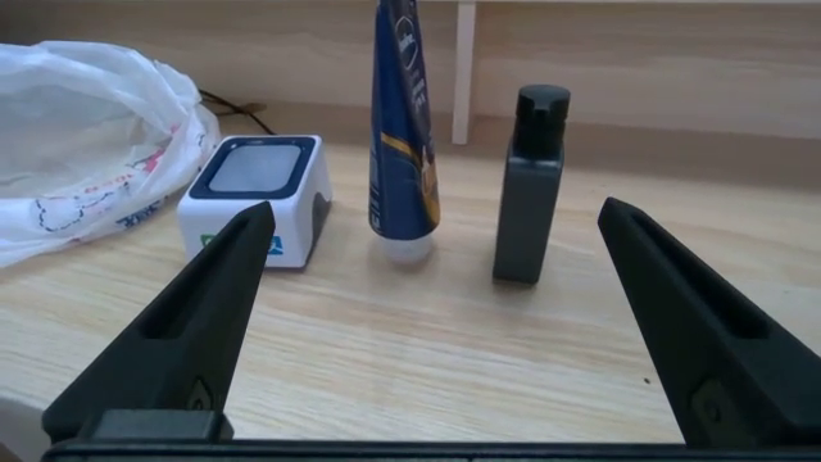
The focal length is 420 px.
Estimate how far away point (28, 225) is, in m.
0.364
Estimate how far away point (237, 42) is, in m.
0.637
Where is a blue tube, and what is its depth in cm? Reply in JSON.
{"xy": [403, 162], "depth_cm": 27.9}
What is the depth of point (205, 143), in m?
0.464
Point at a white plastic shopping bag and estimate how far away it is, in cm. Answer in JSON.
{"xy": [109, 130], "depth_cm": 55.2}
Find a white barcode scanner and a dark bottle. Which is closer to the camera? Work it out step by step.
White barcode scanner: pixel (261, 168), depth: about 35.1 cm
Dark bottle: pixel (534, 166), depth: about 25.4 cm
Compare the depths: 25.4 < 35.1
Answer: dark bottle
